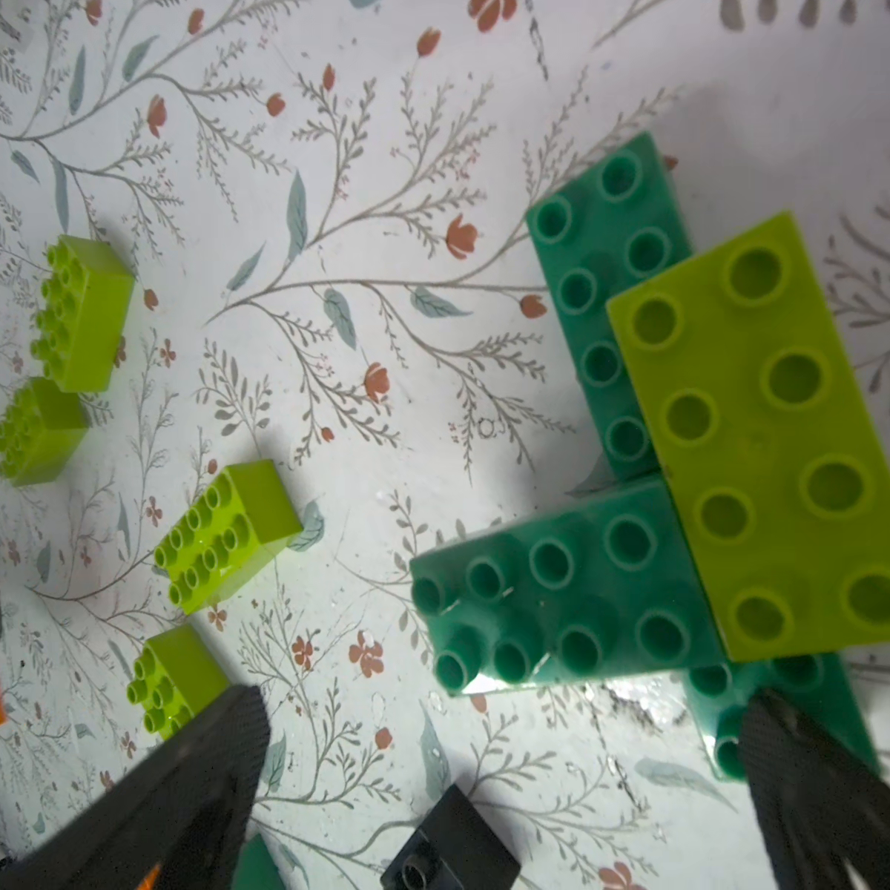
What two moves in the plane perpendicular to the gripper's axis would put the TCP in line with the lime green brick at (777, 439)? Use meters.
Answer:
It's 0.043m to the right and 0.052m up in the gripper's frame.
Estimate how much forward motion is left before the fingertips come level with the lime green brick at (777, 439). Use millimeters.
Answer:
Looks like 8mm.
